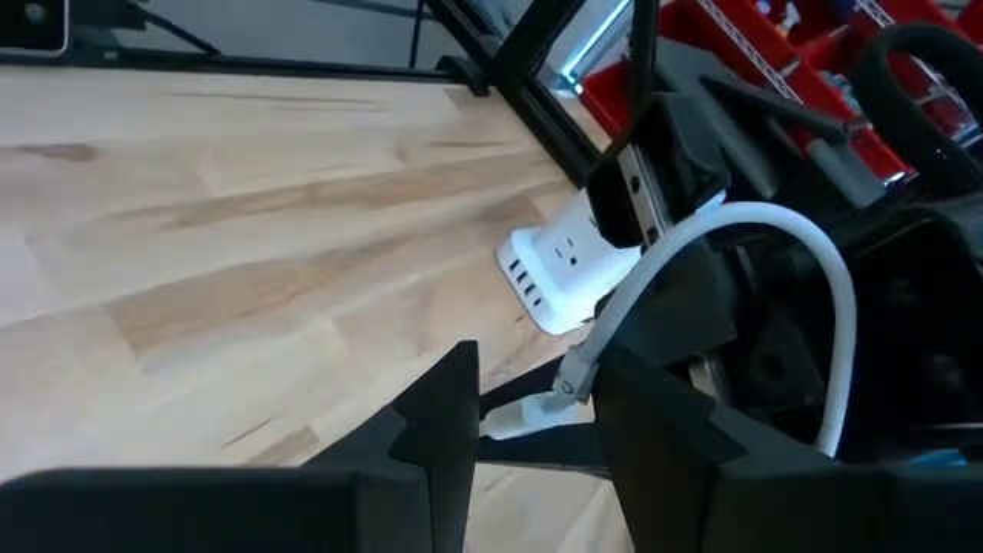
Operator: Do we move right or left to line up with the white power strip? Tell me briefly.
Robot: right
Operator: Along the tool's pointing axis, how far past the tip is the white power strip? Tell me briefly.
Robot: Approximately 25 centimeters.
